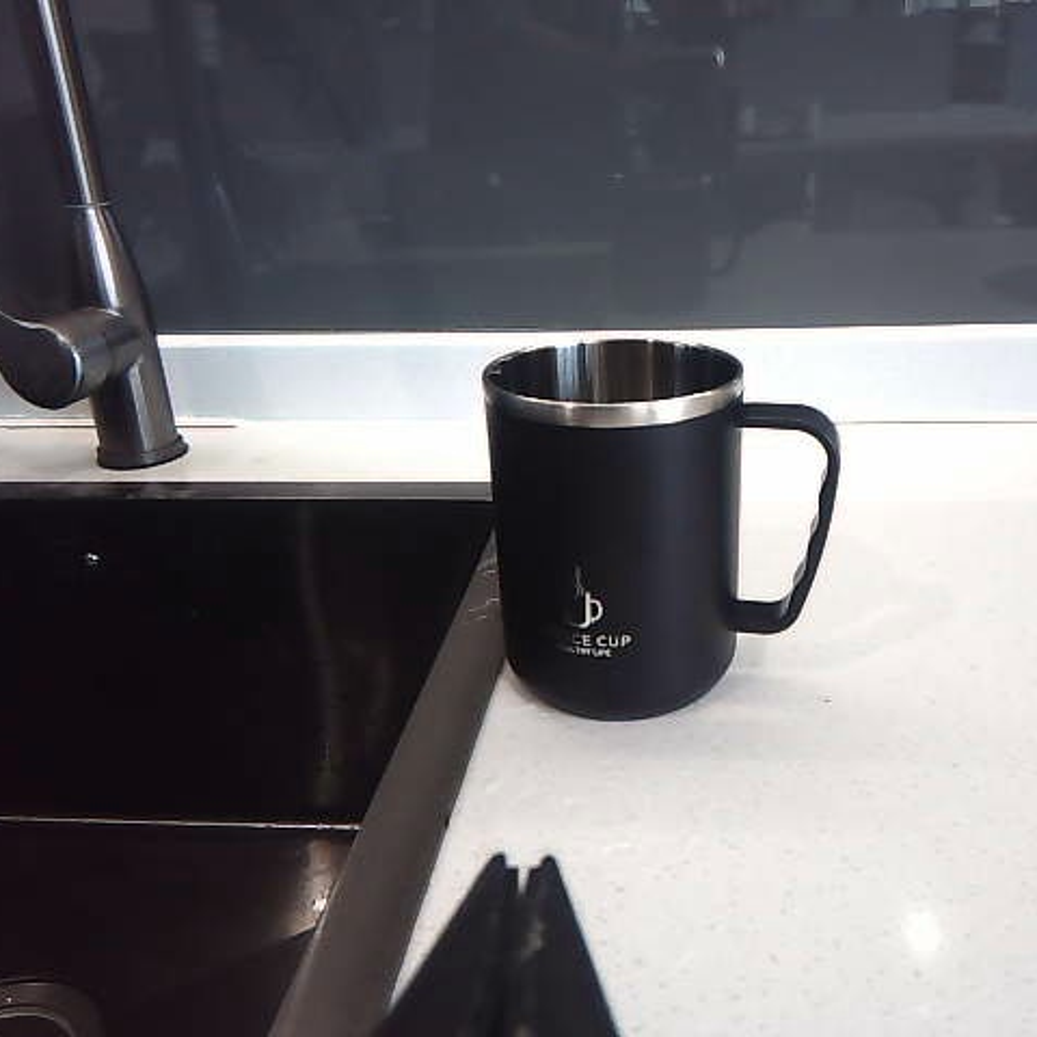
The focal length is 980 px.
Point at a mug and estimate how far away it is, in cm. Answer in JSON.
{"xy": [614, 437], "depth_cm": 28.2}
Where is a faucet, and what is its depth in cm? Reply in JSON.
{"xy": [96, 351], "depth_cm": 50.4}
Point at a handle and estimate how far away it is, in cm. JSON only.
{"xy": [752, 616], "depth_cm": 33.0}
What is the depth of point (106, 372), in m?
0.514
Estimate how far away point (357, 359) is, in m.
0.609
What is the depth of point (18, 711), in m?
0.550
